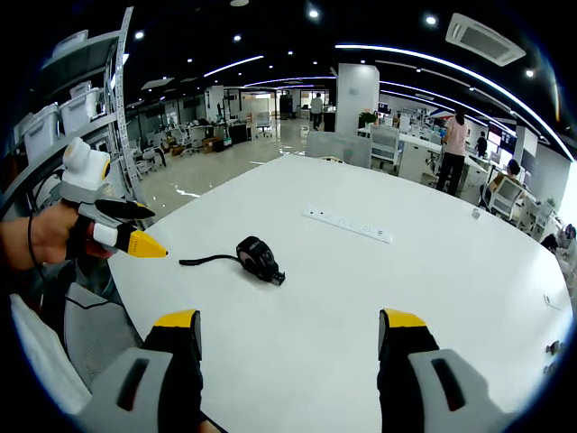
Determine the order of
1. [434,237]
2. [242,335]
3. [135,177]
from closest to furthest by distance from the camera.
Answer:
[242,335] → [434,237] → [135,177]

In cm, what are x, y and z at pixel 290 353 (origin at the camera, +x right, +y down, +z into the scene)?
(-0.3, 22.4, 27.4)

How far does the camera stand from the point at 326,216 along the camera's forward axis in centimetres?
61.6

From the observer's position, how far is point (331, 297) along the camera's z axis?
14.59 inches

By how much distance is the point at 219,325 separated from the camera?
0.312 meters

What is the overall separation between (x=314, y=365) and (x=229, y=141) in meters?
4.955

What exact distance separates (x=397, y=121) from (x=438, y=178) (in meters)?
3.480

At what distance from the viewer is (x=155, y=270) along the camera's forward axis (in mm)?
412

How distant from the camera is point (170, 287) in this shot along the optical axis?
1.228ft

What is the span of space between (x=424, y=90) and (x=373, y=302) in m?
6.965

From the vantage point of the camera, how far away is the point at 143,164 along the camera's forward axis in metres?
3.260

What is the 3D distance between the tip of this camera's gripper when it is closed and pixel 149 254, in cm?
17.9

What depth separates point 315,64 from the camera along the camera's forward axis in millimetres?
4390

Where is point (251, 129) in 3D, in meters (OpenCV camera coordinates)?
(-1.180, -2.680, 4.920)

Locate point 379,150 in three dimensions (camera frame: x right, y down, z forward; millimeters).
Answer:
(1377, -1156, 2654)

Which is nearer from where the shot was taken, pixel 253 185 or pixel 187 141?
pixel 253 185

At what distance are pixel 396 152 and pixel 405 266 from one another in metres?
2.774

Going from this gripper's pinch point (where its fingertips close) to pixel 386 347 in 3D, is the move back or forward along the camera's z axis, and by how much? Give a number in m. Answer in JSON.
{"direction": "back", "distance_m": 0.028}

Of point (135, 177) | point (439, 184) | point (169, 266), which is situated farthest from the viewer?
point (439, 184)

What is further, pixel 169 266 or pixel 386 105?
pixel 386 105

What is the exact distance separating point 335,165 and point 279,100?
511.9 cm

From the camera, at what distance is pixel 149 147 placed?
149.41 inches

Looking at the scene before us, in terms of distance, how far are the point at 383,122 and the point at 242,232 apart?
6.007m

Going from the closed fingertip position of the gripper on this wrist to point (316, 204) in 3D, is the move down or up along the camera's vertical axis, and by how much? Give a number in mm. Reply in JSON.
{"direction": "up", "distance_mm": 129}

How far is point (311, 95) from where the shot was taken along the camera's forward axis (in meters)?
5.038

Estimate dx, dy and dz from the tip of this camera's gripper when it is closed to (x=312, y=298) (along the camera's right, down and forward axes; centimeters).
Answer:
(3.7, 9.3, 24.5)

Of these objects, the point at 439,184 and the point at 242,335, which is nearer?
the point at 242,335
